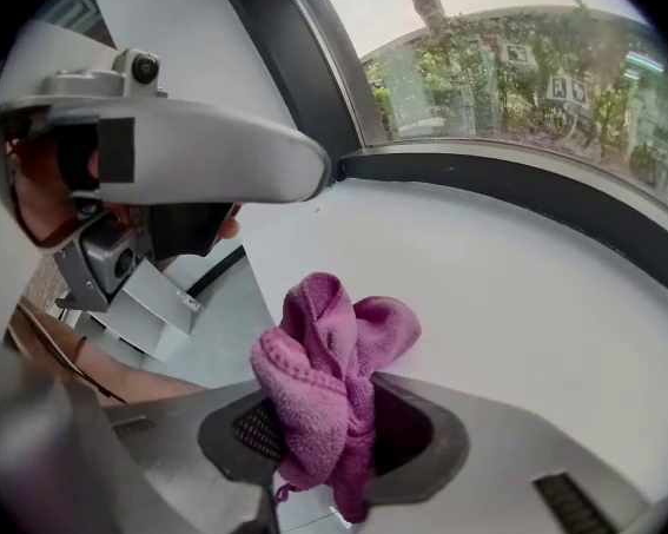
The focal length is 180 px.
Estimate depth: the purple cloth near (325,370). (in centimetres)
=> It's roughly 7.3 centimetres from the lens.
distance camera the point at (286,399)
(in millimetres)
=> Roughly 60 millimetres.
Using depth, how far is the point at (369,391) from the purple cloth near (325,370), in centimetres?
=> They're about 2.6 centimetres apart.
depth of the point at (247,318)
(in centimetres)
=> 86.8 centimetres or so.
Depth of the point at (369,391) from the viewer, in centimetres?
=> The point at (369,391) sits about 7.5 centimetres away.
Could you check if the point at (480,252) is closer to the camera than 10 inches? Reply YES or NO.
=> YES.
